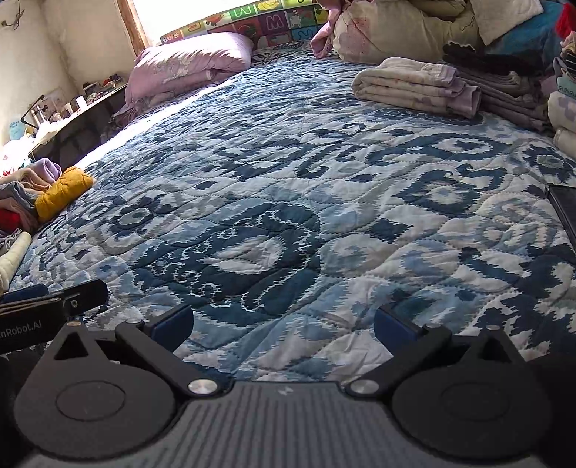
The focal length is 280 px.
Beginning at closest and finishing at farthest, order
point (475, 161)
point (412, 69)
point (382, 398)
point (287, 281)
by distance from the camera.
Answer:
point (382, 398), point (287, 281), point (475, 161), point (412, 69)

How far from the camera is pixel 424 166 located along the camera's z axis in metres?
0.293

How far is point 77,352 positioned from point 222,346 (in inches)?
5.75

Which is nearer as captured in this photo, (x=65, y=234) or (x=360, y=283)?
(x=360, y=283)

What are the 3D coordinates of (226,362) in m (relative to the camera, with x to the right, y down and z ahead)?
(-0.046, 0.097, 0.188)

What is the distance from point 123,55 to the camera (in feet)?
4.931

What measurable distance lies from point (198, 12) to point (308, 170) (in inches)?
74.77

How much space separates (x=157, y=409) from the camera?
0.044 meters

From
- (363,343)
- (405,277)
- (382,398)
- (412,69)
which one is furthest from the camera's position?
(412,69)

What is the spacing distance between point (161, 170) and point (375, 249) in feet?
1.353

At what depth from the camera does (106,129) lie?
1581 millimetres

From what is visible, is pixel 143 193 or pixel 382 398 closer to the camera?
pixel 382 398

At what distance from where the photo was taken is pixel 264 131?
481 mm

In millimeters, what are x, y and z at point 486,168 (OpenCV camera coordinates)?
(243, -81, 265)

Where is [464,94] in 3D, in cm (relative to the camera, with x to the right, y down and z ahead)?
(32.2, -25.6, 37.9)

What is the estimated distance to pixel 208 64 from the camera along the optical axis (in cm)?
112.6

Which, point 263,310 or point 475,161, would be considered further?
point 475,161

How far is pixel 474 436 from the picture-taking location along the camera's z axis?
33 mm

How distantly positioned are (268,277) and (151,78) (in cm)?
139.8

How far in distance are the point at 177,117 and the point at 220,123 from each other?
33.6 centimetres

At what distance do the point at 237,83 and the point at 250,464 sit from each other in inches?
47.37

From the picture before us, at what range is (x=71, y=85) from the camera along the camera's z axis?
1.572 meters

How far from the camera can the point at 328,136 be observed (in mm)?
410
